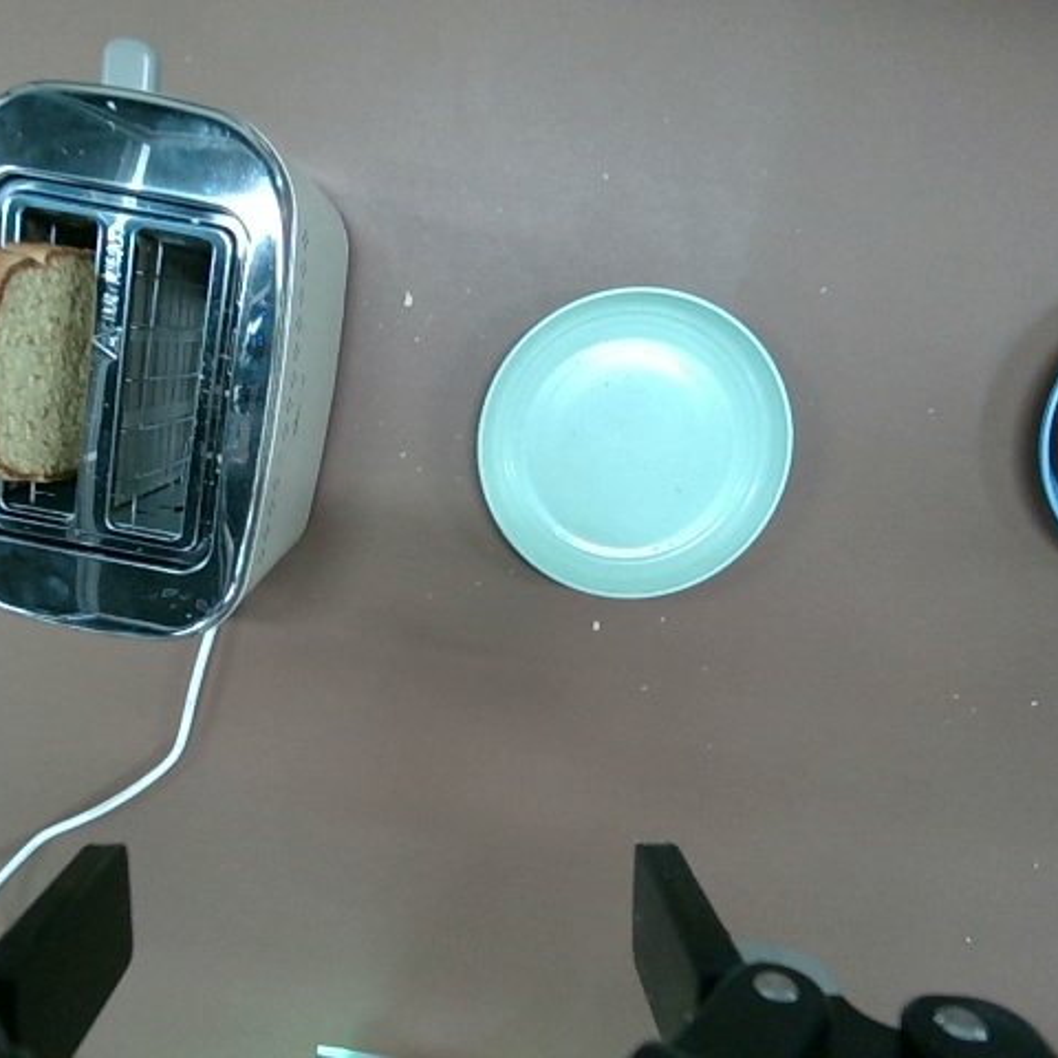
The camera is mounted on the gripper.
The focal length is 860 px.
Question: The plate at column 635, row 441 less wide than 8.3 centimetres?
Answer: Nope

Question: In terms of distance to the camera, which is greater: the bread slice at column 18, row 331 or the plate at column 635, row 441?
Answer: The plate

